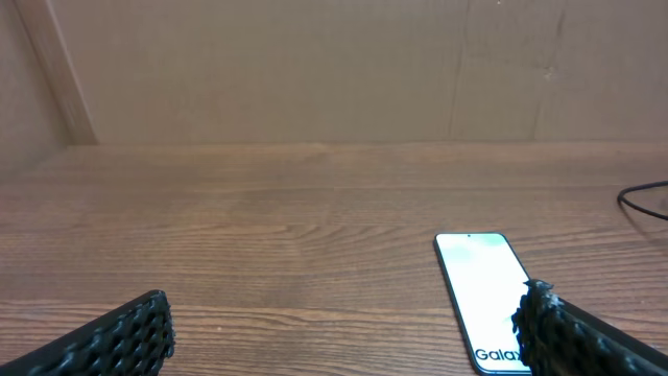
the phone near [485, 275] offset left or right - Right 142mm.
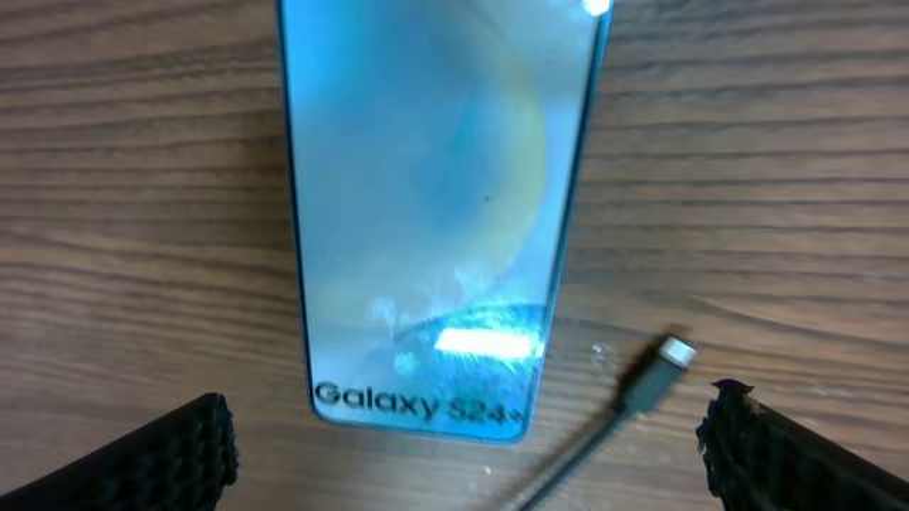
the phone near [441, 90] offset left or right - Left 3mm.
